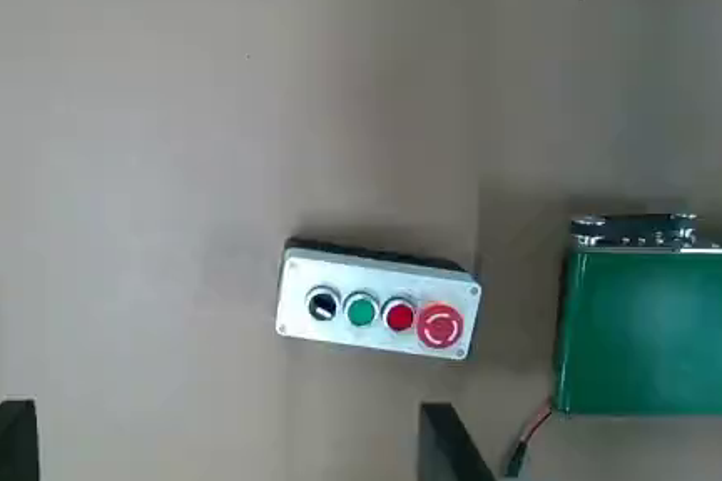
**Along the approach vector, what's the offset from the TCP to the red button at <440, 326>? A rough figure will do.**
38 cm along the approach axis.

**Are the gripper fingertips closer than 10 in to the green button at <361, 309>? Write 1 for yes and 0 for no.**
0

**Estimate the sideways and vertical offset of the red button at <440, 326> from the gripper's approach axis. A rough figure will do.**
The in-plane displacement from the gripper axis to the red button at <440, 326> amounts to 15 cm to the right and 10 cm down.

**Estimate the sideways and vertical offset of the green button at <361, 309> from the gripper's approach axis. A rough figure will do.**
You'd move 8 cm to the right and 9 cm down.

